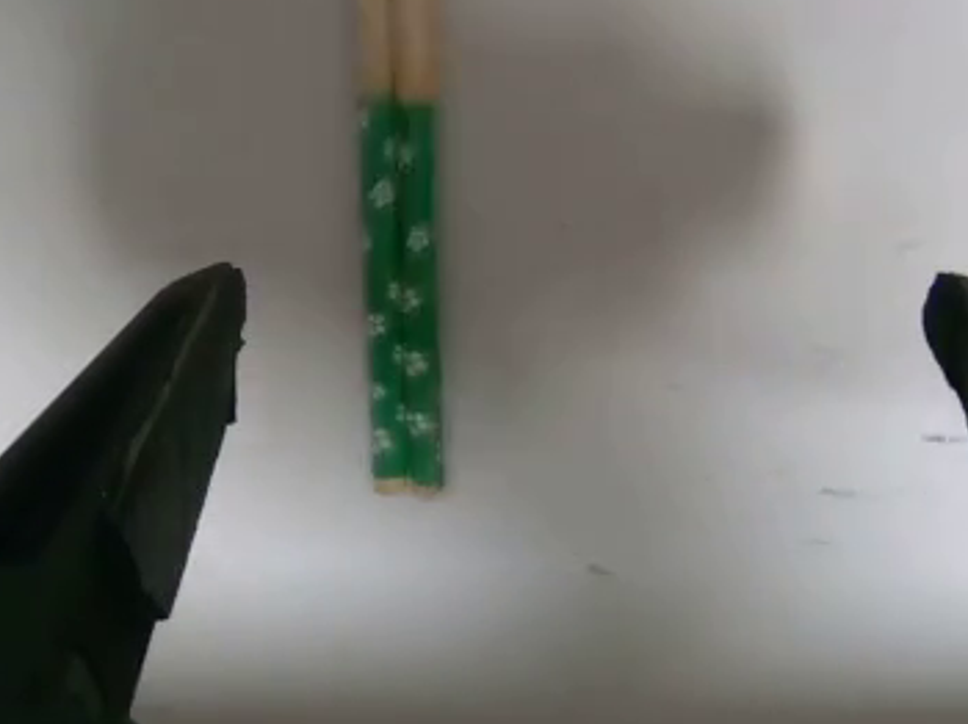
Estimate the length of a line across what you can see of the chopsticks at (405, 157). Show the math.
Physical size: about 1.4 cm
Edges: (361, 159), (438, 156)
Size in pixels = sqrt((438 - 361)^2 + (159 - 156)^2) = 77 px
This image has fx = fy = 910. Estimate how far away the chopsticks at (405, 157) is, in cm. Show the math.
Depth = focal length * physical size / size in pixels = 910 * 1.4 / 77 = 16.5 cm
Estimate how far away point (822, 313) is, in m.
0.185
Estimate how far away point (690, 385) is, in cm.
18.5
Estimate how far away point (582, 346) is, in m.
0.182
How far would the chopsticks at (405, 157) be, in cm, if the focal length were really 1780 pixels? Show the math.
Depth = focal length * physical size / size in pixels = 1780 * 1.4 / 77 = 32.4 cm
